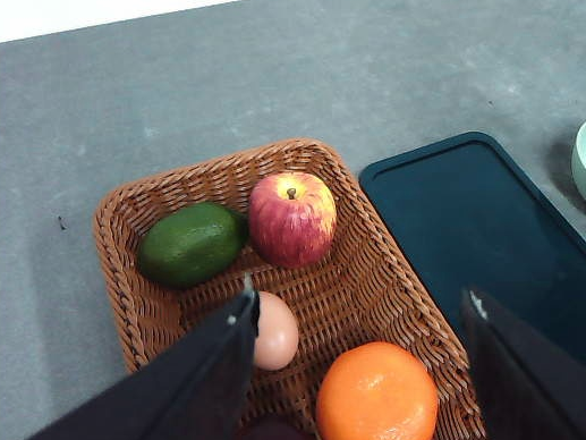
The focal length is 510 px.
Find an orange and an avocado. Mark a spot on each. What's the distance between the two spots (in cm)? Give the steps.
Orange: pixel (378, 397), depth: about 31.6 cm
Avocado: pixel (189, 243), depth: about 38.3 cm
Difference in the image plane: about 16.2 cm
Depth difference = 38.3 - 31.6 = 6.7 cm
Straight-line distance = sqrt(difference in the image plane^2 + depth difference^2) = sqrt(16.2^2 + 6.7^2) = 17.5 cm
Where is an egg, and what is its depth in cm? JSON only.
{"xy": [274, 328], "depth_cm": 36.0}
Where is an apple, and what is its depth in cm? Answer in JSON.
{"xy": [291, 219], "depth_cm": 38.5}
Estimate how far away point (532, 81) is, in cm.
65.7
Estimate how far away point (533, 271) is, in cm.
46.4
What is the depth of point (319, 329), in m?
0.404
